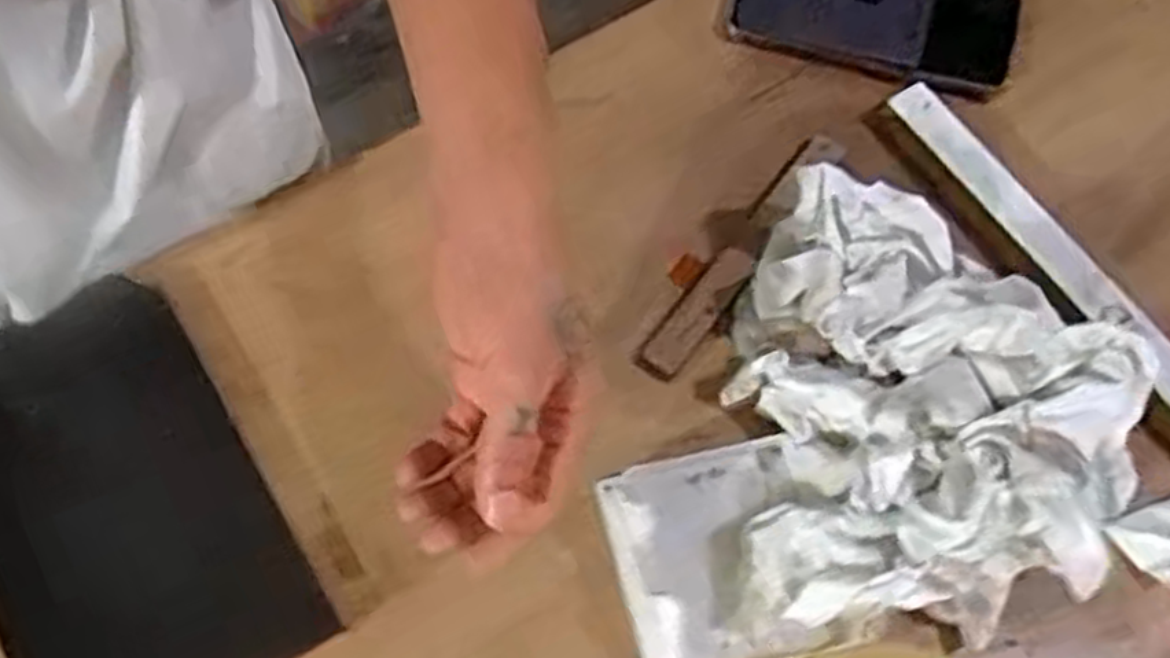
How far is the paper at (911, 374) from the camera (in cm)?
46.5
